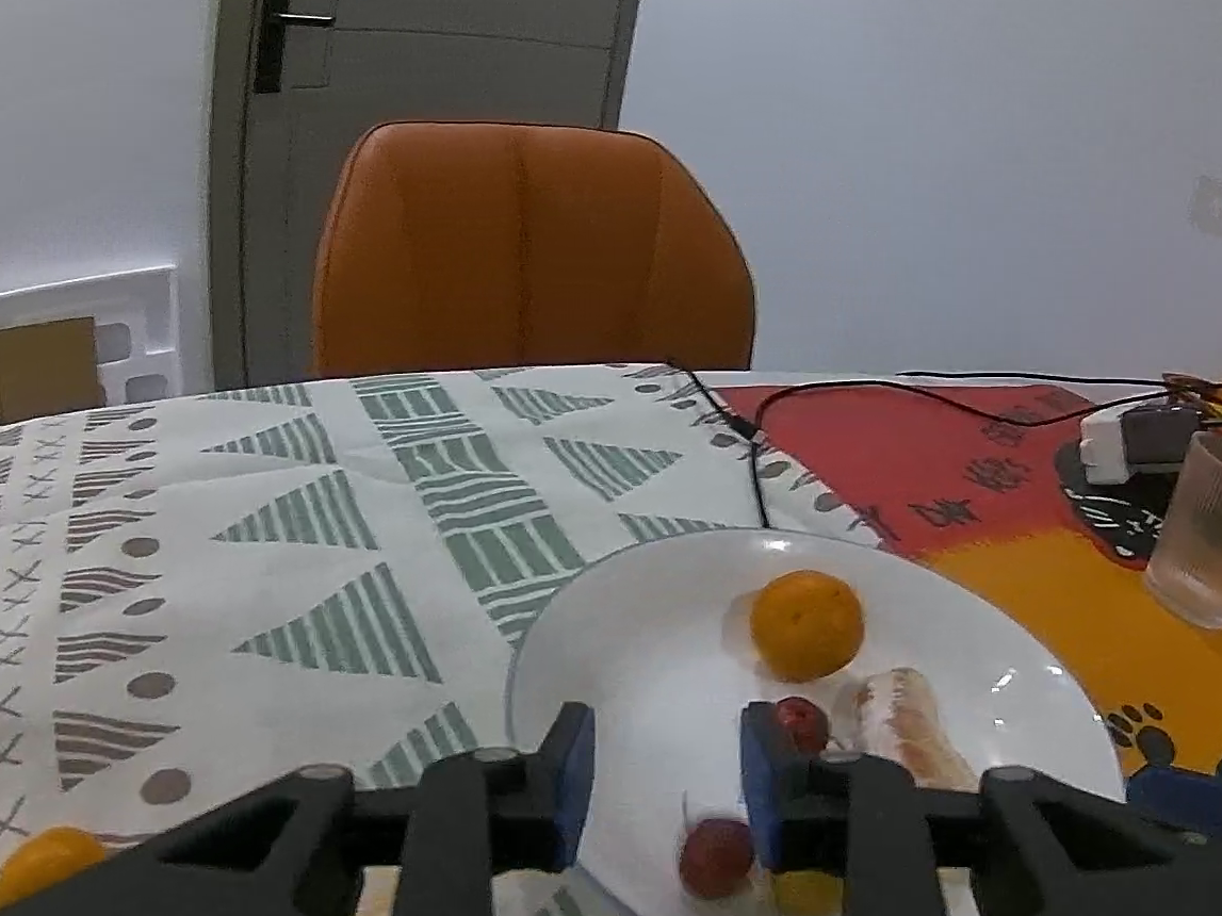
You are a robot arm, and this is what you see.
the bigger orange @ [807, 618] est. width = 4.2 cm
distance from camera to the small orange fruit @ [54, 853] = 14.5 cm
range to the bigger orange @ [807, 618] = 28.7 cm
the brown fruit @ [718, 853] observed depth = 21.0 cm
